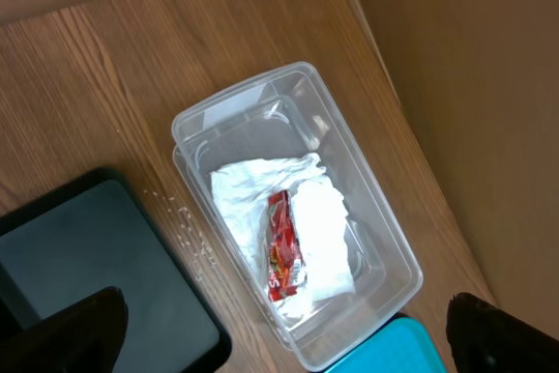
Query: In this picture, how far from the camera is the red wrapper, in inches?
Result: about 16.3 inches
